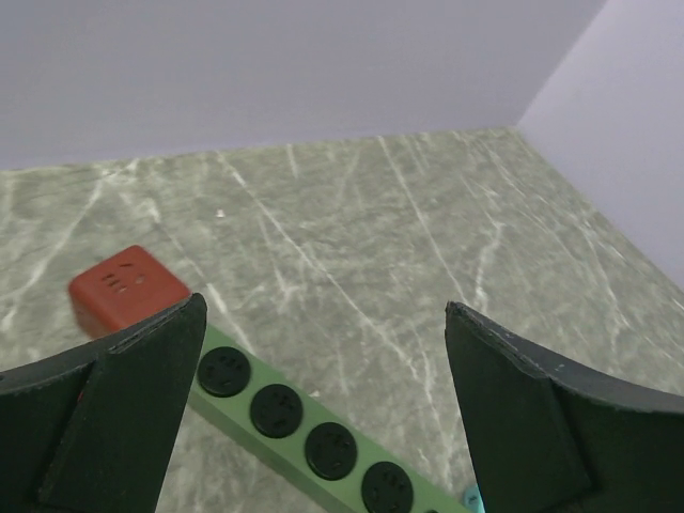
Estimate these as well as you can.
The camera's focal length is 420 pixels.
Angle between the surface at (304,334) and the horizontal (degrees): 0°
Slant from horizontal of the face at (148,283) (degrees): 1°
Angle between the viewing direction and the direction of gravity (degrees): 44°
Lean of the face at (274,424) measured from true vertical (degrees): 89°
